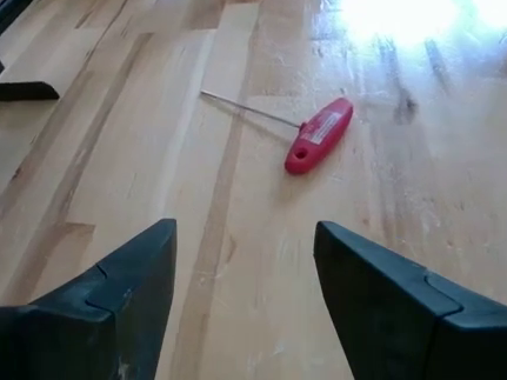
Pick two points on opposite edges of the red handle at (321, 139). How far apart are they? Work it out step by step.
Actual span ≈ 2.6 cm
Endpoints: (305, 124), (331, 149)
Span in the image = √((331 - 305)² + (149 - 124)²) = 36 px
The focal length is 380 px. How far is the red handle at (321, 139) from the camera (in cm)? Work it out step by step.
Distance = focal length × actual span / span in the image = 380 × 2.6 / 36 = 27.4 cm
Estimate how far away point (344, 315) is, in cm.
8.5
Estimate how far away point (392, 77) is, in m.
0.318
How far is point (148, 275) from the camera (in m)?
0.075
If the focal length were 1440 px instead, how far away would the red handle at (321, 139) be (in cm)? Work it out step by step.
Distance = focal length × actual span / span in the image = 1440 × 2.6 / 36 = 104.0 cm
